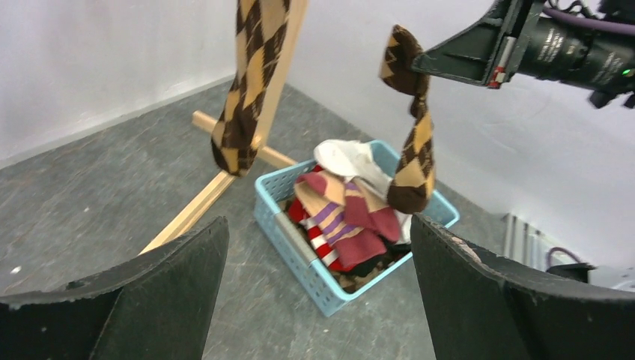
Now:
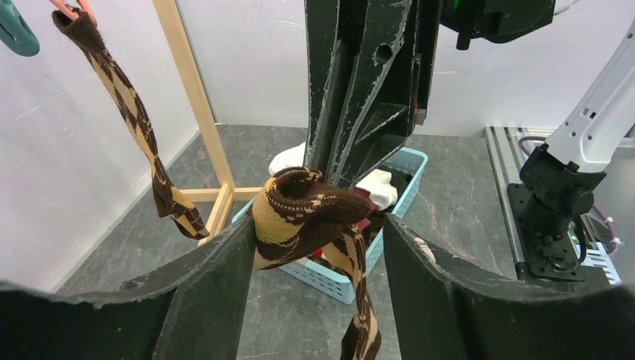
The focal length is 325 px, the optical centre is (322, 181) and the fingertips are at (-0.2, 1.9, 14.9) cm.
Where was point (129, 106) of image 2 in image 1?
[265, 27]
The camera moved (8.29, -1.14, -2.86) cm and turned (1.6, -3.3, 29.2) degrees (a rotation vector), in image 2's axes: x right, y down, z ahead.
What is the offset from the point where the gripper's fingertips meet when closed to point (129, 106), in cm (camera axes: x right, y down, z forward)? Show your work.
Same point in image 1: (265, 27)
Lens distortion: small
Without the rotation = (265, 27) rotated by (-1.6, 3.3, -29.2) degrees = (220, 81)
Shift in x = 220 - 129 = 91 px
Pixels from centre = 220 - 322 = -102 px
Depth = (focal length * move right - pixels from centre * move ahead) / shift = (325 * 8.29 - (-102) * (-2.86)) / 91 = (2694.25 - 291.72) / 91 = 2402.53 / 91 = 26.4 cm
Right of the camera ≈ -15.9 cm
Down from the camera ≈ -6.1 cm
Offset = (right, down, depth) - fingertips = (-15.9, -6.1, 26.4) - (-0.2, 1.9, 14.9) = (-15.7, -8.0, 11.5) cm
Between the fingers? no
